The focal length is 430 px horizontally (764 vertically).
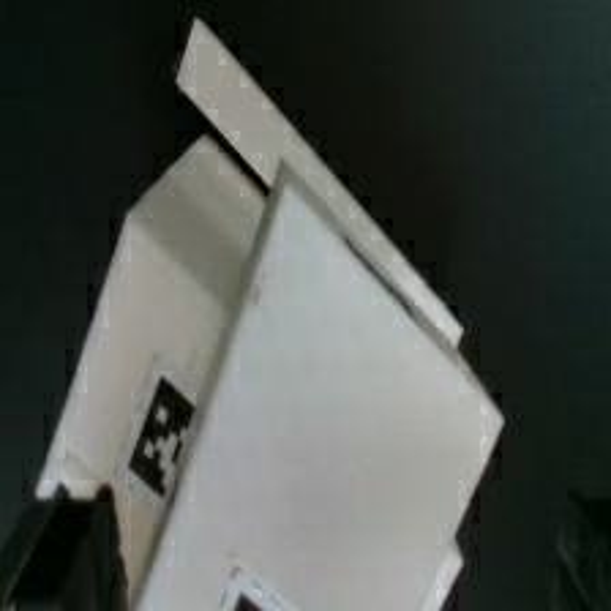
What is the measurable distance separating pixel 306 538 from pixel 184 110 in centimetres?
18.3

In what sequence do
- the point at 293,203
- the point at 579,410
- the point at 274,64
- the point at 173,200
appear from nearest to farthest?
the point at 293,203
the point at 173,200
the point at 274,64
the point at 579,410

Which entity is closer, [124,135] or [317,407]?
[317,407]

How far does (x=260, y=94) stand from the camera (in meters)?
0.215

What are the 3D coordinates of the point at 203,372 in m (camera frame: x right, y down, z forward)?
(-0.030, 0.012, 0.123)

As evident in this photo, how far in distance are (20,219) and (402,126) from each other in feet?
0.721

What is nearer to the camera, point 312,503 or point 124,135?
point 312,503

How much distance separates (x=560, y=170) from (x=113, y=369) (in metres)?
0.255

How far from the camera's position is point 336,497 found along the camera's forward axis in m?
0.096

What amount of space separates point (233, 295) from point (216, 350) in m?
0.013

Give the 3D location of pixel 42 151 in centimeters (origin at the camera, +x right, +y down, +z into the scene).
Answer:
(-14.8, -4.7, 23.9)

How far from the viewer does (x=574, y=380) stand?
284mm

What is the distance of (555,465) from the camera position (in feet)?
0.963

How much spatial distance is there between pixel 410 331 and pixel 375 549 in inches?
1.19

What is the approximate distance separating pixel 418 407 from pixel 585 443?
25.9cm

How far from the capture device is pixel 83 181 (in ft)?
0.799

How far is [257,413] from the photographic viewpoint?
0.300 feet

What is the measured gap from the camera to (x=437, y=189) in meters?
0.258

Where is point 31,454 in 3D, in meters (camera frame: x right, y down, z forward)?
(-0.173, 0.053, 0.268)

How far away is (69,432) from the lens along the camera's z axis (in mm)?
124

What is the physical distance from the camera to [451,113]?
0.251 meters

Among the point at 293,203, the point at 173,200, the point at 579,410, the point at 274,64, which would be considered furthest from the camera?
the point at 579,410
